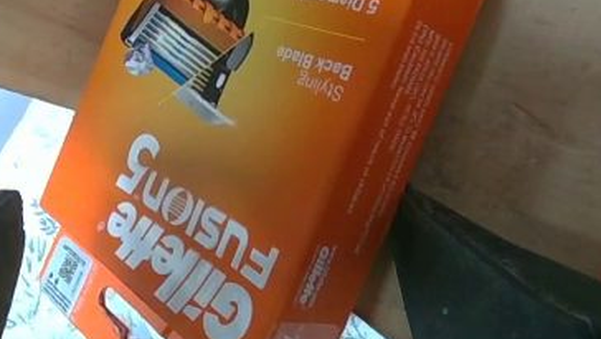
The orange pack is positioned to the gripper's right.
